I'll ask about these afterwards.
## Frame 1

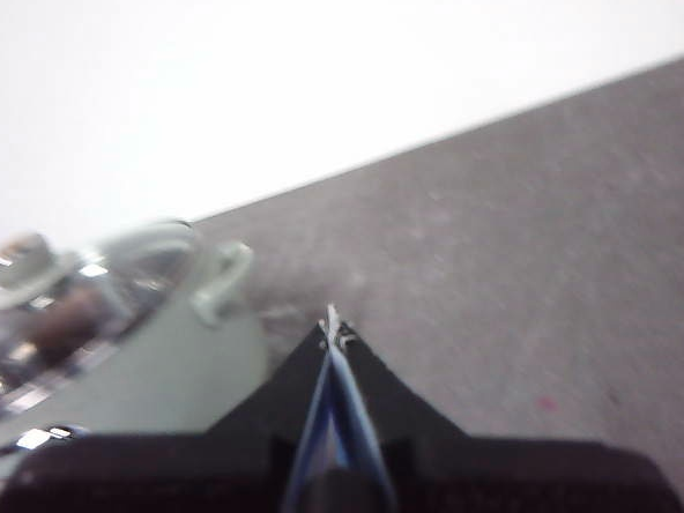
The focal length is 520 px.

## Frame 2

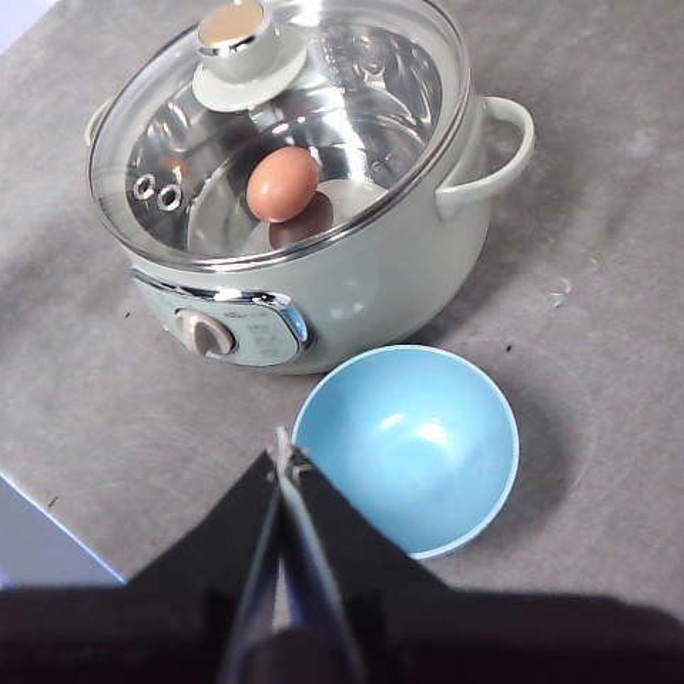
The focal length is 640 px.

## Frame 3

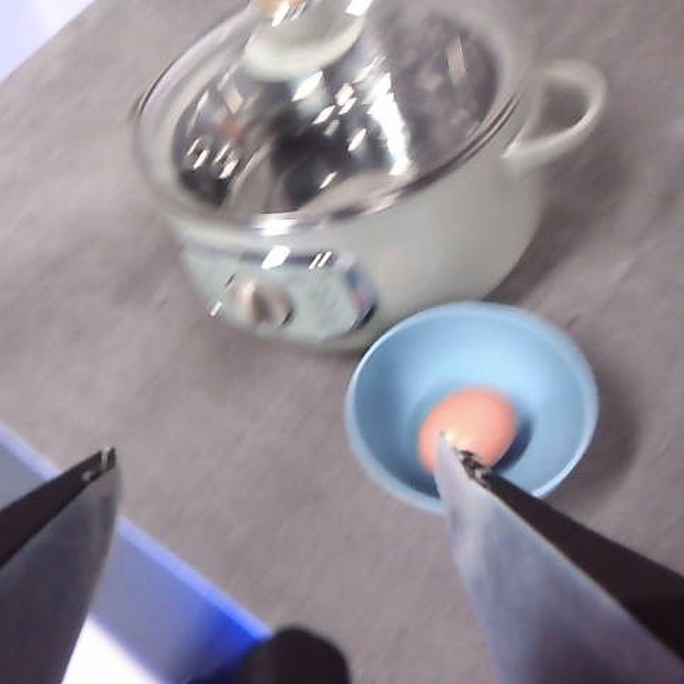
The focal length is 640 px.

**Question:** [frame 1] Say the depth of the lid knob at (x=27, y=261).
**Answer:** 36.9 cm

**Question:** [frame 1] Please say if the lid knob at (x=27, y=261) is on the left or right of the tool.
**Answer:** Left

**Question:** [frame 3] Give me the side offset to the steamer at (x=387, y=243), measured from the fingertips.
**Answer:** 5.4 cm to the right

